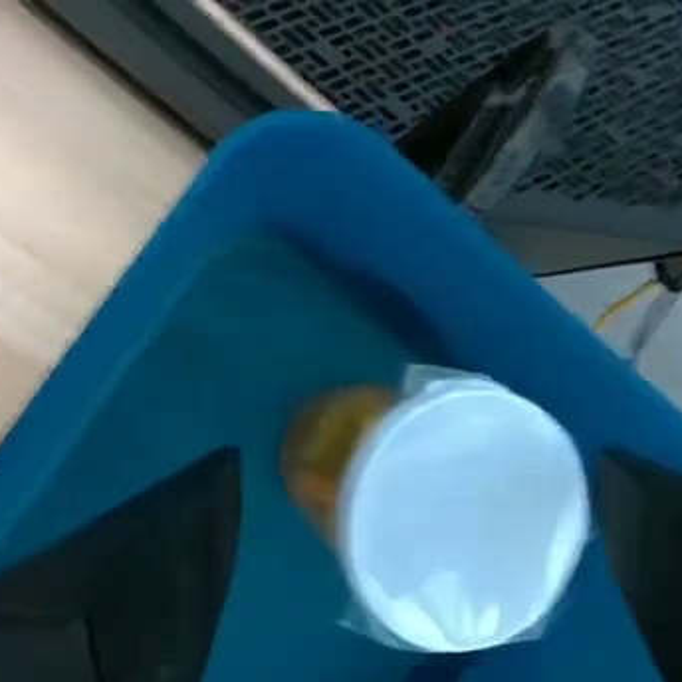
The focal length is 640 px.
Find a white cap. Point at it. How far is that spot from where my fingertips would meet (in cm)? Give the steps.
Where the fingertips would meet: at (415, 470), depth ≈ 10.9 cm
White cap: at (441, 504), depth ≈ 10.5 cm
Ahead = object depth - fingertip depth = 10.5 - 10.9 = -0.4 cm
Right of the fingertips ≈ 0.4 cm
Down from the fingertips ≈ 0.5 cm
Distance = sqrt(ahead^2 + right^2 + down^2) = sqrt((-0.4)^2 + 0.4^2 + 0.5^2) = 0.8 cm
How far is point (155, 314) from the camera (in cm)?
14.7
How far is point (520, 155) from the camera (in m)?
0.137
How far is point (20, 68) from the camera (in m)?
0.141
